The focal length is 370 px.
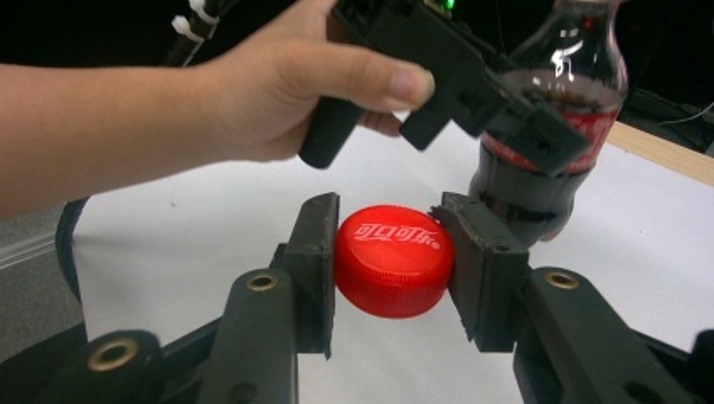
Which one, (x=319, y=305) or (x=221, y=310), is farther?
(x=221, y=310)

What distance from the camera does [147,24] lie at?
0.895 metres

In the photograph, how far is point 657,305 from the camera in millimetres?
246

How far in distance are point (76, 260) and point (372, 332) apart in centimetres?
24.0

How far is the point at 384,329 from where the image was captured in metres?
0.240

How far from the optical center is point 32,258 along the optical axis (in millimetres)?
1068

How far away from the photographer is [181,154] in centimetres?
20.1

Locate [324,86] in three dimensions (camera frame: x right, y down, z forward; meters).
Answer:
(-0.013, -0.048, 0.153)

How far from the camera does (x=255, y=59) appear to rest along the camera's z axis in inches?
6.51

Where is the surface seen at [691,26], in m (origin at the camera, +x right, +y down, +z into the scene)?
(1.252, -0.657, 1.365)

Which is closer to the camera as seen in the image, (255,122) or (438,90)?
(438,90)

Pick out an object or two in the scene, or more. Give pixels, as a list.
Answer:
- red cap (393, 258)

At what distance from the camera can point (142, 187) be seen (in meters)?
0.351

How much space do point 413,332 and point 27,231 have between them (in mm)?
1408

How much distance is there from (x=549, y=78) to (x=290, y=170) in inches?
9.91

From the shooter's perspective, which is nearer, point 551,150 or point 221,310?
point 551,150

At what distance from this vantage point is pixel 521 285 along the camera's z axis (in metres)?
0.074
